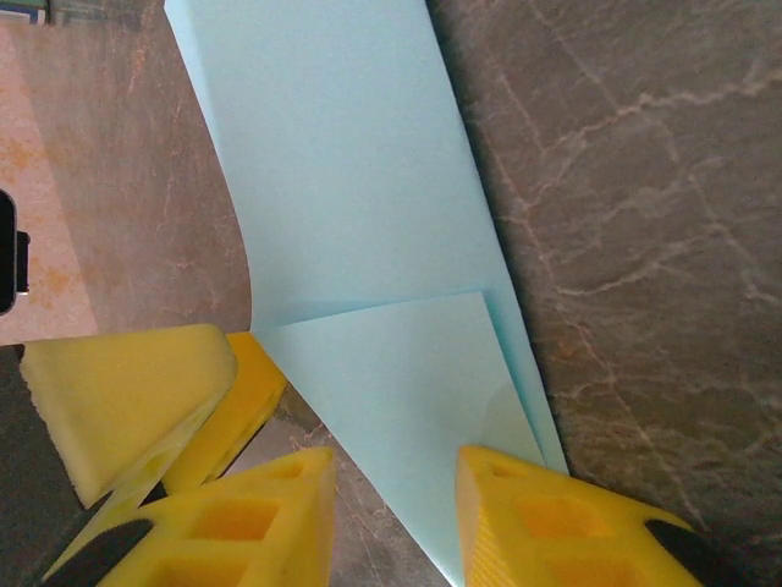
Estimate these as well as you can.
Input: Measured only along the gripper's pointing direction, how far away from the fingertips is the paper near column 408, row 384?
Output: 12 millimeters
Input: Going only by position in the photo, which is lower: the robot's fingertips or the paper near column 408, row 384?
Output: the robot's fingertips
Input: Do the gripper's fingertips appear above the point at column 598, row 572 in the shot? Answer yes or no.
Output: yes
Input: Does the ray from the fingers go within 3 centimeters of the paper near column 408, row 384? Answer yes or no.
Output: yes
